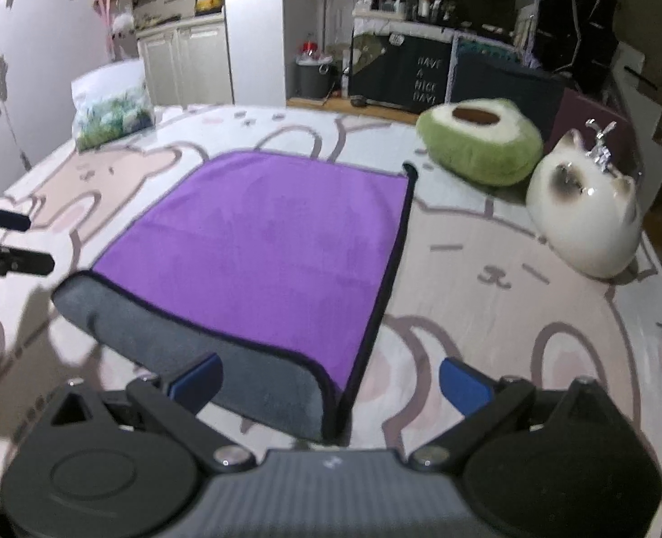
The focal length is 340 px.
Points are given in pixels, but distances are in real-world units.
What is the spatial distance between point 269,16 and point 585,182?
6.888 feet

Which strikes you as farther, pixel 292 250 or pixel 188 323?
pixel 292 250

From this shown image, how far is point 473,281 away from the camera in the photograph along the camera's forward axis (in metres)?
0.290

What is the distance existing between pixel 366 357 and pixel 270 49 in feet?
7.141

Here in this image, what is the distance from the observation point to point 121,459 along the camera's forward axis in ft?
0.153

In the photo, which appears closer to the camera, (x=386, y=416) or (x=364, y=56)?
(x=386, y=416)

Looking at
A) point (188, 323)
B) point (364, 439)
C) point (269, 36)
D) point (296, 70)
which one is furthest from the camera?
point (296, 70)

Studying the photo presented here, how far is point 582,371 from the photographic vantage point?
220 millimetres

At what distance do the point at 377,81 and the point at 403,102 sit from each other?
210mm

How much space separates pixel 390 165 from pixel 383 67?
1.732 m

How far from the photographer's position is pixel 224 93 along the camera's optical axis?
2.147 m

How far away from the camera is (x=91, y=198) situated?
1.293 feet

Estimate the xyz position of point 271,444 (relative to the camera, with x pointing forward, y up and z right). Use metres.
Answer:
(0.192, -0.111, -0.038)

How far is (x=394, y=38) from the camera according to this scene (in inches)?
63.14

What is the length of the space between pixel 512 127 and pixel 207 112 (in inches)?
21.75

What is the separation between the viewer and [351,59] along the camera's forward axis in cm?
179.6

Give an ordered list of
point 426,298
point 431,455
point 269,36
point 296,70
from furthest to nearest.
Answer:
point 296,70, point 269,36, point 426,298, point 431,455

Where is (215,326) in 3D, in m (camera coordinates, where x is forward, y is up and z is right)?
(0.249, -0.044, -0.090)

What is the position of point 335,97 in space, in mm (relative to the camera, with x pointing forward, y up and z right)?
(2056, 1155, 30)

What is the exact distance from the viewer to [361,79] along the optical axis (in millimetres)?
1864

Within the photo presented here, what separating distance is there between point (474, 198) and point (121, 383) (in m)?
0.421

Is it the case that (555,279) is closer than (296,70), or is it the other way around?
(555,279)

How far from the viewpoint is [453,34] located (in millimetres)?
1437
